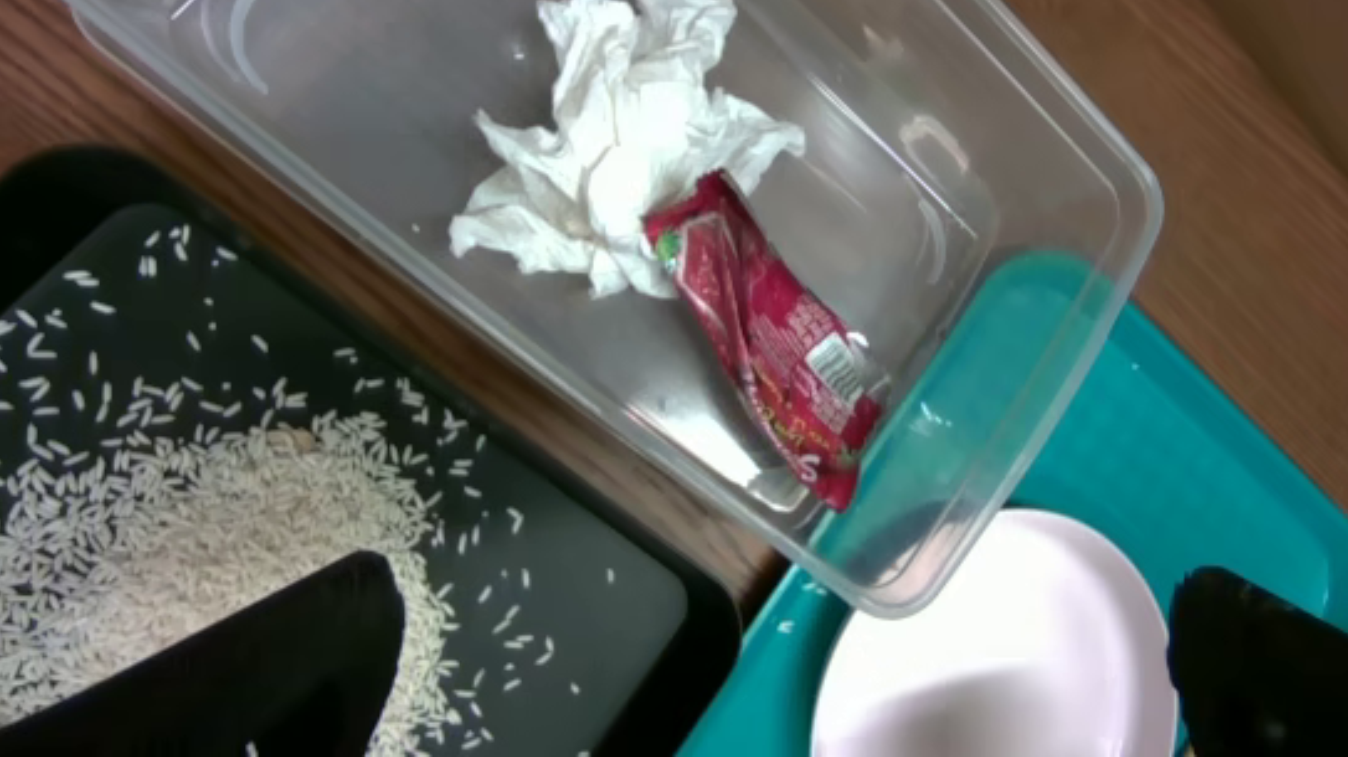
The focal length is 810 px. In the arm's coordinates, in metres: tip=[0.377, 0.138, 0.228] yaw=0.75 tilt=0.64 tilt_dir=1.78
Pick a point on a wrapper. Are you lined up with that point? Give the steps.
Wrapper: at (765, 336)
Spot straight below the gripper: (568, 444)
Gap right in the picture ~ 0.066 m
Gap up in the picture ~ 0.042 m
Picture right, in the arm's axes = (cos(yaw), sin(yaw)) = (cos(0.75), sin(0.75)) = (0.732, 0.682)
Picture up, in the arm's axes = (-sin(yaw), cos(yaw)) = (-0.682, 0.732)
Move = gap right * picture right + gap up * picture up = 0.066 * (0.732, 0.682) + 0.042 * (-0.682, 0.732) = (0.020, 0.076) m
Target = tip + move = (0.377, 0.138) + (0.020, 0.076) = (0.397, 0.214) m
Length of the move = sqrt(0.020**2 + 0.076**2) = 0.079 m
Lined up (within 0.02 m)? 0.079 >= 0.02, so no
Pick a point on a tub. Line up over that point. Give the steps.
Tub: at (1083, 187)
Spot straight below the gripper: (568, 444)
Gap right in the picture ~ 0.178 m
Gap up in the picture ~ 0.100 m
Picture right, in the arm's axes = (cos(yaw), sin(yaw)) = (cos(0.75), sin(0.75)) = (0.732, 0.682)
Picture up, in the arm's axes = (-sin(yaw), cos(yaw)) = (-0.682, 0.732)
Move = gap right * picture right + gap up * picture up = 0.178 * (0.732, 0.682) + 0.100 * (-0.682, 0.732) = (0.062, 0.195) m
Target = tip + move = (0.377, 0.138) + (0.062, 0.195) = (0.439, 0.333) m
Length of the move = sqrt(0.062**2 + 0.195**2) = 0.205 m
Lined up to begin with (within 0.02 m)? 0.205 >= 0.02, so no
